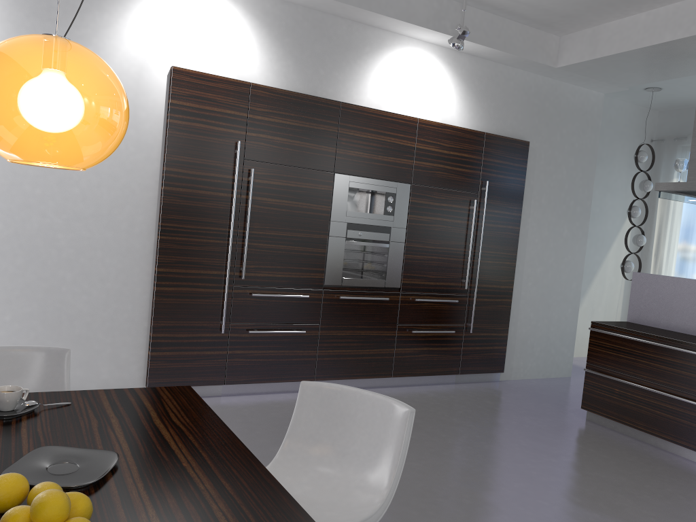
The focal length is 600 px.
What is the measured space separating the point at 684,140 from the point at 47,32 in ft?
25.2

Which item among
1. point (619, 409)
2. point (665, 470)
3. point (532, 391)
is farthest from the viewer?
point (532, 391)

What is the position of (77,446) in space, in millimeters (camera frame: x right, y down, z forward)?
(-740, 506, 1647)

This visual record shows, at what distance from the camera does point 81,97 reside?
1.35 m

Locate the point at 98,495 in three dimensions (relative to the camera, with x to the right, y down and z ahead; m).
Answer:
(-0.57, 0.54, 1.38)

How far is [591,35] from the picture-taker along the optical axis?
5.56 m

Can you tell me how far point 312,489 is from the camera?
88.4 inches

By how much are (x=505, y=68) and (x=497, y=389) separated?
125 inches

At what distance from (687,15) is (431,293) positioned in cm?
309

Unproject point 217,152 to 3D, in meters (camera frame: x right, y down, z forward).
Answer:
(-1.00, -0.83, 4.62)

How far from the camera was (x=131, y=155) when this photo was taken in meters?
4.38

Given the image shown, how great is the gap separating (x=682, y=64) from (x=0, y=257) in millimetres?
5793

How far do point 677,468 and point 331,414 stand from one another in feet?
10.0

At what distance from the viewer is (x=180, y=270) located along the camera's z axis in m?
4.56

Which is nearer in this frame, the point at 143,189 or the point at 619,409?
the point at 143,189

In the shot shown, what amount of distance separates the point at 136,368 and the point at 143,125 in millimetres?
1808

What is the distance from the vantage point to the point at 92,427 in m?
1.80

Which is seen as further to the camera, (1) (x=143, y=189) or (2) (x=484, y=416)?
(2) (x=484, y=416)

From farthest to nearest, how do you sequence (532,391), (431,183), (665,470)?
(532,391) > (431,183) > (665,470)

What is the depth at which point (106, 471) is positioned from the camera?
1476 millimetres

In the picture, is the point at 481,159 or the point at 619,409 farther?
the point at 481,159

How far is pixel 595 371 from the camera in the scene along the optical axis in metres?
5.08

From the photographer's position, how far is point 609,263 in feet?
27.3
